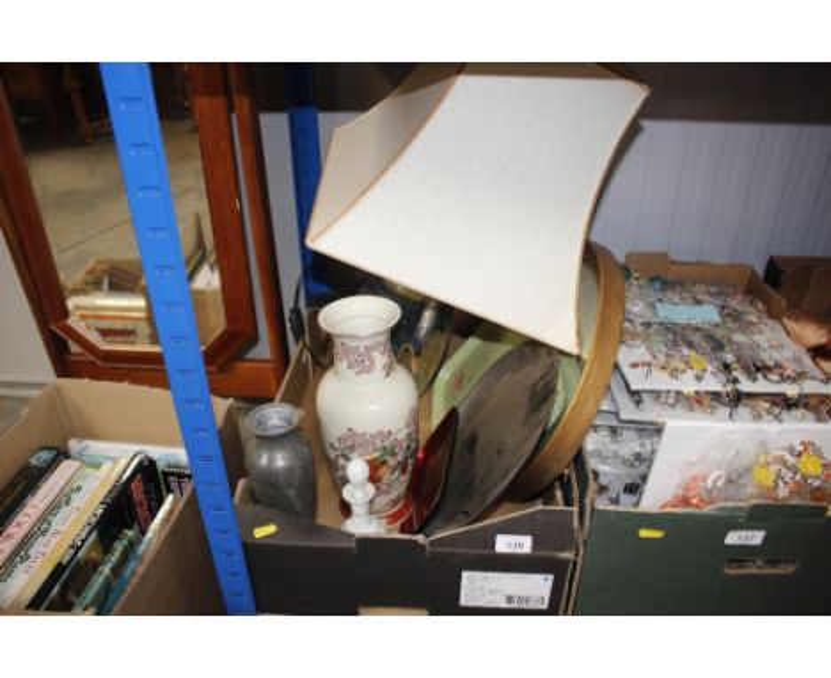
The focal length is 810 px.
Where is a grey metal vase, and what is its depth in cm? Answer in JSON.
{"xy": [281, 460], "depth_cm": 103.4}
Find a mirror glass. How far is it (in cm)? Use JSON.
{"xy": [103, 203], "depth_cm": 156.9}
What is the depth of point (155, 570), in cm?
92.6
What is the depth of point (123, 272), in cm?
166.8
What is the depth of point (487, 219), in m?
0.800
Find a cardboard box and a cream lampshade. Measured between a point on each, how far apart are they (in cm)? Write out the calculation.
Cardboard box: at (403, 559), depth: about 96.8 cm
Cream lampshade: at (478, 189), depth: about 79.4 cm
Offset in the image plane: about 41.6 cm
Depth offset = 96.8 - 79.4 = 17.4 cm
Total distance = sqrt(offset in the image plane^2 + depth offset^2) = sqrt(41.6^2 + 17.4^2) = 45.1 cm
